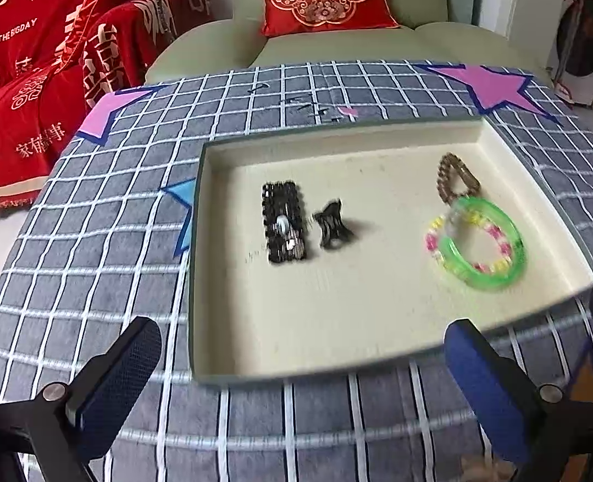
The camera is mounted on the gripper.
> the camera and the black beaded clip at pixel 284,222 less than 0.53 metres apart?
Yes.
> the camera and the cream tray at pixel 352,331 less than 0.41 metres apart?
Yes.
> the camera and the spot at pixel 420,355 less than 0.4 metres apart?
Yes.
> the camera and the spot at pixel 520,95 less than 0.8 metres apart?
Yes.
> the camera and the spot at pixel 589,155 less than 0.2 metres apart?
No.
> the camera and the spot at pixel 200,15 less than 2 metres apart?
Yes.
